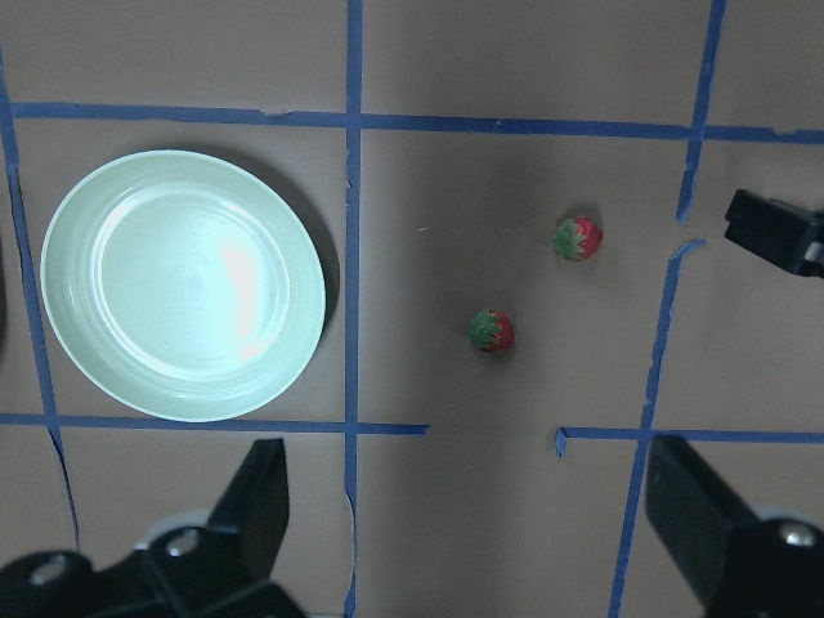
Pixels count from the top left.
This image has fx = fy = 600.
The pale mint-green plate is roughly 195 mm across.
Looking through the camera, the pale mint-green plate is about 438 mm away.
